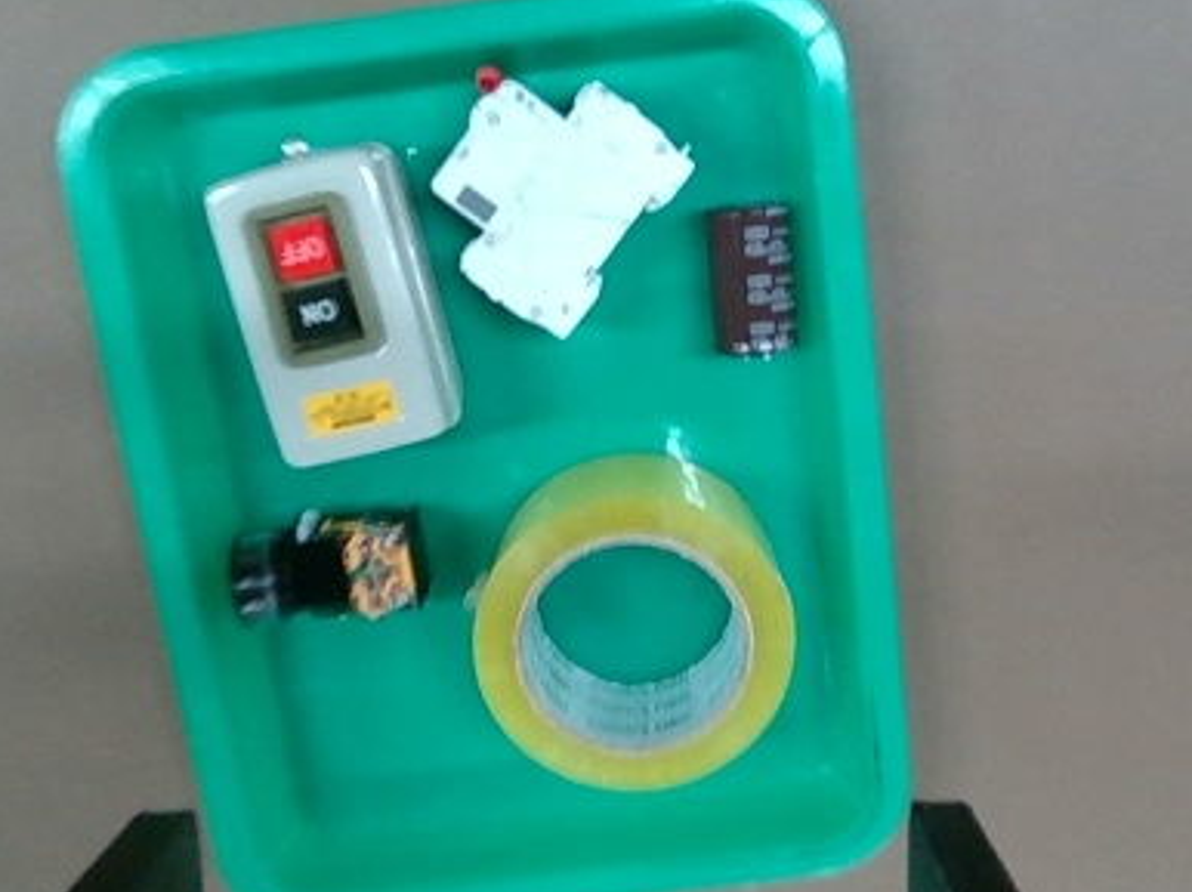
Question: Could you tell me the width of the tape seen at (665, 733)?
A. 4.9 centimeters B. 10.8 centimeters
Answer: B. 10.8 centimeters

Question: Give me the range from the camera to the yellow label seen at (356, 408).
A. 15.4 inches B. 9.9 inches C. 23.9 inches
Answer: A. 15.4 inches

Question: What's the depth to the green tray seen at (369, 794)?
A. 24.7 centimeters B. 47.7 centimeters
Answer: B. 47.7 centimeters

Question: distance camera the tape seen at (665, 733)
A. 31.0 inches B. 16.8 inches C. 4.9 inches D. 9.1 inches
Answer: B. 16.8 inches

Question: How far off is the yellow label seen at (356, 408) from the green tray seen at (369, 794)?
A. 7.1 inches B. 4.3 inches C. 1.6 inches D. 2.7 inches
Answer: A. 7.1 inches

